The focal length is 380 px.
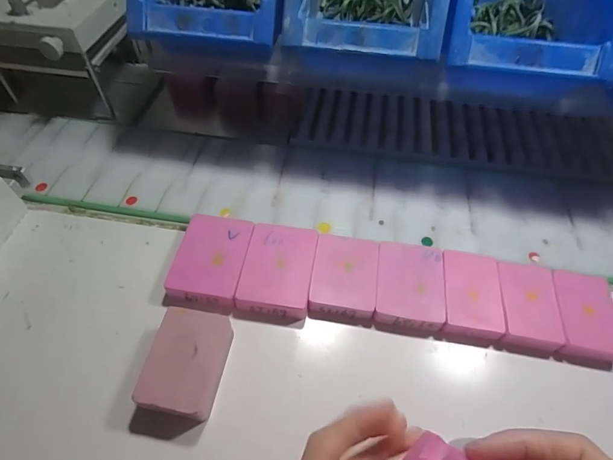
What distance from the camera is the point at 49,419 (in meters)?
0.27

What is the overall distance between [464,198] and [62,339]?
1.240ft

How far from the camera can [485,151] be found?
43.8cm

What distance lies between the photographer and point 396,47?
295 mm

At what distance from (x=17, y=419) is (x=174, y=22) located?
1.046 ft

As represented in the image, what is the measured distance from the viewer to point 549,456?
0.16 meters

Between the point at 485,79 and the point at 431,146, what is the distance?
129 mm

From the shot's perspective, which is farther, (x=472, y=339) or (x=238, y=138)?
(x=238, y=138)

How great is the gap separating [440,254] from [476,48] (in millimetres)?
164

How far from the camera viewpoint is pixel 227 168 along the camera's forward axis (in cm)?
40.5

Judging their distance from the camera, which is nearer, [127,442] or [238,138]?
[127,442]

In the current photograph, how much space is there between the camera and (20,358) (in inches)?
11.54

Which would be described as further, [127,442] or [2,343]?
[2,343]

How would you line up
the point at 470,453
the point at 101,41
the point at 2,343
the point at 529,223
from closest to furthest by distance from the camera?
the point at 470,453 → the point at 2,343 → the point at 529,223 → the point at 101,41

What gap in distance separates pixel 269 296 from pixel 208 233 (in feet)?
0.27

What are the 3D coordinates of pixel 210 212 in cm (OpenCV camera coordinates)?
(-9.2, -1.7, 37.0)

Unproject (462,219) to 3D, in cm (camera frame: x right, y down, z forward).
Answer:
(14.9, -1.0, 36.6)

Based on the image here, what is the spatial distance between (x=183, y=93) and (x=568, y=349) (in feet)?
1.55

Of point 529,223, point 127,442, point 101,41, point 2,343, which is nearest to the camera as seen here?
point 127,442

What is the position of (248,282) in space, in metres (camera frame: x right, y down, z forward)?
(-0.047, 0.042, 0.311)

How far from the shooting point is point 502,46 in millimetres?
285

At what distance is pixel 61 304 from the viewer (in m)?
0.32

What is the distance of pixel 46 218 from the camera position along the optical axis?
1.212ft
